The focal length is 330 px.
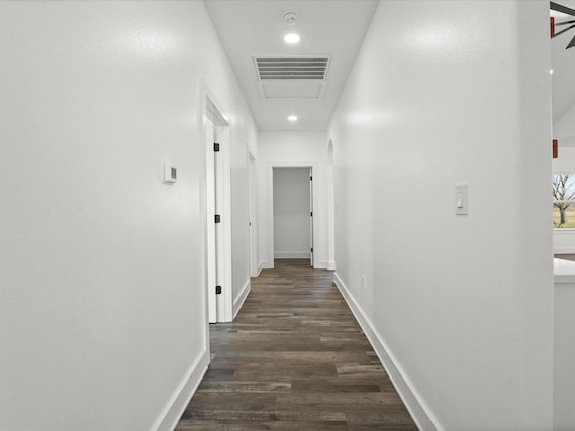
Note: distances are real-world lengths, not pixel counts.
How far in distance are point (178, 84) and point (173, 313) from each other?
1.30m

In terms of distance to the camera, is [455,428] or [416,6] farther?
[416,6]

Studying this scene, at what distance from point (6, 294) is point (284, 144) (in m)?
5.87

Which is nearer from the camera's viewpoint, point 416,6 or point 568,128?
point 416,6

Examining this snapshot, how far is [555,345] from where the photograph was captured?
3.60ft

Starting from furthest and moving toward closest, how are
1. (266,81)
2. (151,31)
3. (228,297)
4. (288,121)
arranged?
(288,121), (266,81), (228,297), (151,31)

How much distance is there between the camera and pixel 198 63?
2.33 meters

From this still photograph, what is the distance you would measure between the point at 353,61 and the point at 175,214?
8.70ft

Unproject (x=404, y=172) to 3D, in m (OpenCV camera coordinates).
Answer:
(0.69, -0.26, 1.94)

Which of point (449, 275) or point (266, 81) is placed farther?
point (266, 81)

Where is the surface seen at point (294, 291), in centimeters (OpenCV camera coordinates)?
(10, 106, 463)

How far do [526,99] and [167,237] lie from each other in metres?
1.59

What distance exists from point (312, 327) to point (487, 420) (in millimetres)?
2133

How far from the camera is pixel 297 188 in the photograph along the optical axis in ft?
26.0

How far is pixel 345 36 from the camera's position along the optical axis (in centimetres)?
298

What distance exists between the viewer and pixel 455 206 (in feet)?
4.32

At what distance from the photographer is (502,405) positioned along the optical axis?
103 centimetres

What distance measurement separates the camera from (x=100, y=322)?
3.68 feet

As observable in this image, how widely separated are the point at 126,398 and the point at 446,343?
1321 millimetres

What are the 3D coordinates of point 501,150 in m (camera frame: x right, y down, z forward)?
(0.66, -0.20, 1.01)

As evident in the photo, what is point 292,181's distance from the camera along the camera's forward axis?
7.94 metres

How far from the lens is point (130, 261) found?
52.6 inches

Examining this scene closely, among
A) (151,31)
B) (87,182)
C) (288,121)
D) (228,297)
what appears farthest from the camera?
(288,121)
